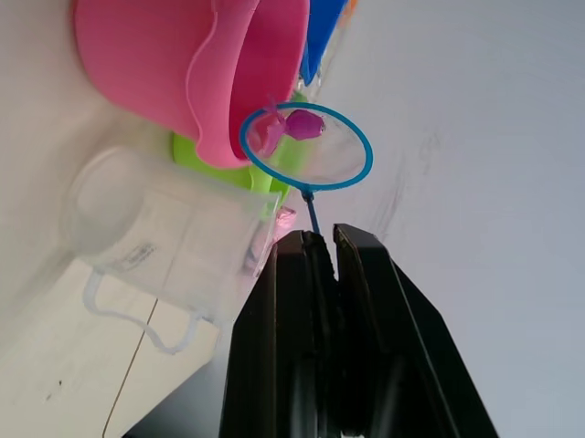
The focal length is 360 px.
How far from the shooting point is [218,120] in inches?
6.22

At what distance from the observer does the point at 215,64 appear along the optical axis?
13.6 cm

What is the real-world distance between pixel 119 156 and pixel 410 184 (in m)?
0.64

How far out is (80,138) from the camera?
18.9cm

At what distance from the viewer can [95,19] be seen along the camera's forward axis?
14.9cm

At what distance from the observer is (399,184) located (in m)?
0.75

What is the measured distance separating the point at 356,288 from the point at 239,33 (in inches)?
4.24

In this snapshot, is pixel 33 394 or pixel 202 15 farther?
pixel 33 394

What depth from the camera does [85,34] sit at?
0.506 ft

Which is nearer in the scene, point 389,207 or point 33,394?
point 33,394

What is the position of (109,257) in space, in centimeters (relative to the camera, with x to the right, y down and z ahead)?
(-11.0, 2.5, 21.4)

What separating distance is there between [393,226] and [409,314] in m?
0.71

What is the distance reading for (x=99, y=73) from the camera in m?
0.17

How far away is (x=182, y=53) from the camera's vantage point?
0.455ft

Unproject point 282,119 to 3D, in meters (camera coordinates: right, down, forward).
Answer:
(-0.006, -0.055, 0.203)

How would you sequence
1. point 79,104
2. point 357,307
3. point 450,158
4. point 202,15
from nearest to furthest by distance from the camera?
point 357,307 < point 202,15 < point 79,104 < point 450,158

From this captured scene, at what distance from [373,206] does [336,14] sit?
0.46 m
